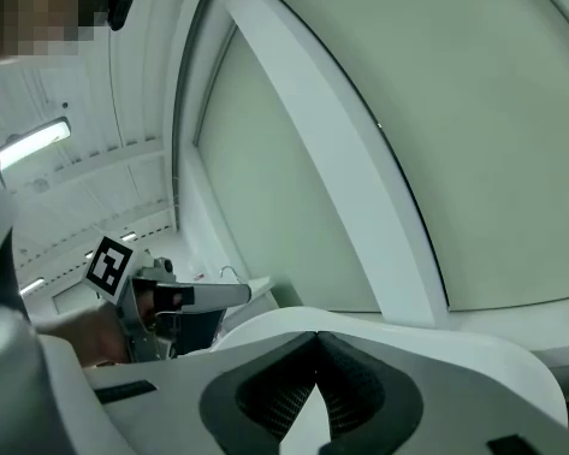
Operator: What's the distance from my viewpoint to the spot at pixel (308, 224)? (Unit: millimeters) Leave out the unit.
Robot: 1022
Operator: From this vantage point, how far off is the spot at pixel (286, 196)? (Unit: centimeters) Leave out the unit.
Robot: 108.7
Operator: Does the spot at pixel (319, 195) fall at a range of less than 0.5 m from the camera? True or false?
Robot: false
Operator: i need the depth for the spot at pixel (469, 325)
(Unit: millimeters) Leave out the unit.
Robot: 403
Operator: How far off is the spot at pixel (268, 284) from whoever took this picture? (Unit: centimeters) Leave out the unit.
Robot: 127.8
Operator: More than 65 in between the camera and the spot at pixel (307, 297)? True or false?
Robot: false
